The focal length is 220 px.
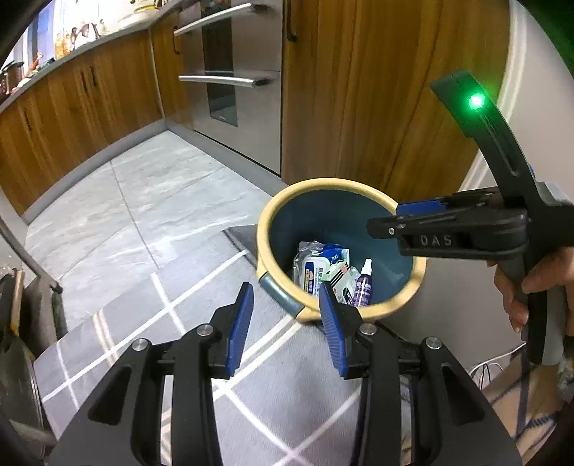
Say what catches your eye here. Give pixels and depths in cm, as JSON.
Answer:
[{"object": "trash bin", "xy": [283, 204], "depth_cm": 36.0}, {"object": "purple spray bottle", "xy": [362, 283], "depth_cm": 41.9}, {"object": "steel oven", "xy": [230, 72], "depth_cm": 51.7}]

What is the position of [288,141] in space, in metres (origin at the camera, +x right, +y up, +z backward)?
(0.011, 0.244, -0.538)

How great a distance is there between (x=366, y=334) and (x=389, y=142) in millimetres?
382

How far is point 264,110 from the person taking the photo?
1.734 feet

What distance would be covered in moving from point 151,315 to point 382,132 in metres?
0.482

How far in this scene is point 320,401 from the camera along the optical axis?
0.193 metres

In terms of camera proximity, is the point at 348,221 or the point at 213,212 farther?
the point at 213,212

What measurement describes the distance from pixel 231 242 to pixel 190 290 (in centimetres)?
9.8

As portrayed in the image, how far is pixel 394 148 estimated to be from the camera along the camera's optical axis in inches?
13.63

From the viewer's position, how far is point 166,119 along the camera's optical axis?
1.134 meters

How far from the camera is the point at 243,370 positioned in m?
0.218

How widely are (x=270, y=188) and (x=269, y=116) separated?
0.870ft

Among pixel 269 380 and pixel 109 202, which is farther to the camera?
pixel 109 202

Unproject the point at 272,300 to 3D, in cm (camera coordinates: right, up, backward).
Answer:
(-1.6, -8.4, -27.4)

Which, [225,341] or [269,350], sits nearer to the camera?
[225,341]

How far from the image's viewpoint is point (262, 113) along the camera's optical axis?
54.2 centimetres

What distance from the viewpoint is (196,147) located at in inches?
39.74

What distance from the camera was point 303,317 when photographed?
0.239 meters
